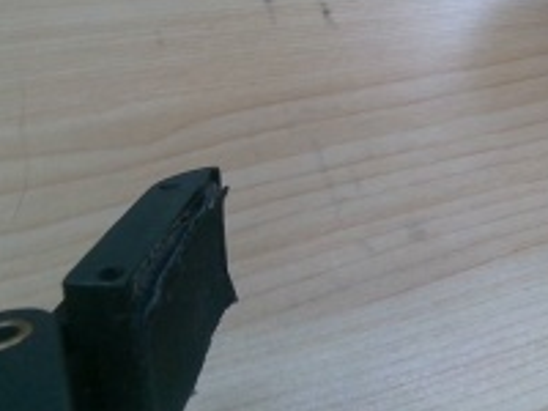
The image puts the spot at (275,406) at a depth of 5.8 in.
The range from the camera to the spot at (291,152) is 7.5 in.
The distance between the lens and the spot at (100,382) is 2.9 in.
